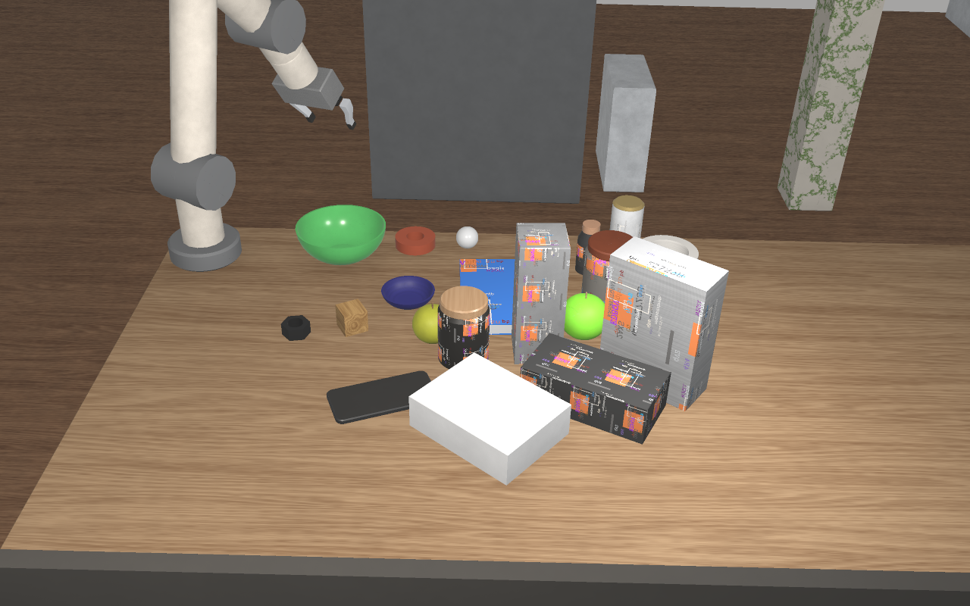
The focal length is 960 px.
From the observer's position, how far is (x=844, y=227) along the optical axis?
11.590 feet

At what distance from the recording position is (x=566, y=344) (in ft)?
4.539

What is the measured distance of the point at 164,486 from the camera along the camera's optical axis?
1216mm

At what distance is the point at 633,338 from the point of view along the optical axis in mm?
1359

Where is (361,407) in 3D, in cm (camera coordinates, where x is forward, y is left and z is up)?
(134.0, 17.3, -14.6)

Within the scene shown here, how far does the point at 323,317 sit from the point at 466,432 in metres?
0.405

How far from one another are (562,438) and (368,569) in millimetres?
535

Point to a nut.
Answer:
(295, 327)

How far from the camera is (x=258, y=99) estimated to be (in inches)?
174.51

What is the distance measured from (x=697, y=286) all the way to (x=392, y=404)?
17.70 inches

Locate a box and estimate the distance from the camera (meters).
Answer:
[539, 285], 1.365 meters

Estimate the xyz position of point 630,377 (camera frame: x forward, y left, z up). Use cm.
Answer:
(132.2, -20.0, -10.3)

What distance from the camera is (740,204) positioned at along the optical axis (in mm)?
3665

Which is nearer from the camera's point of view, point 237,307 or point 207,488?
point 207,488

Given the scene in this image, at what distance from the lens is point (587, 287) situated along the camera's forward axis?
1556mm

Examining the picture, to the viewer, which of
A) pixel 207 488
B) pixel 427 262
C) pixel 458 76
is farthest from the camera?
pixel 458 76

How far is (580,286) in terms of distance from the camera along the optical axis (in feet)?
5.334

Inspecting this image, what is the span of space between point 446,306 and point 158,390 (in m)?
0.430

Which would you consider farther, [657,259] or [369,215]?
[369,215]
